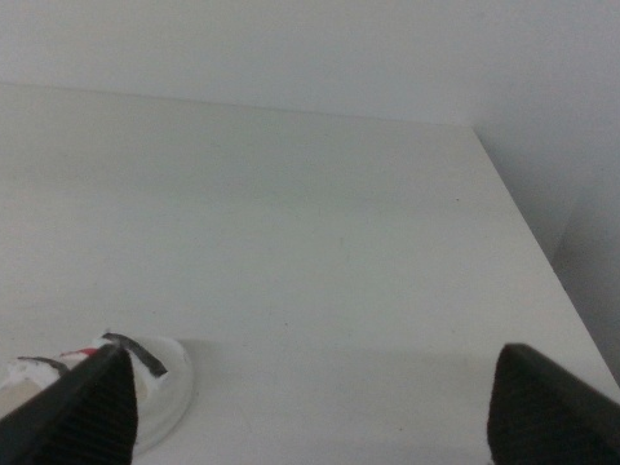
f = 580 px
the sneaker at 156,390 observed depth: 28 cm
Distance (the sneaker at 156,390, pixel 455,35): 46 cm
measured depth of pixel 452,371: 33 cm
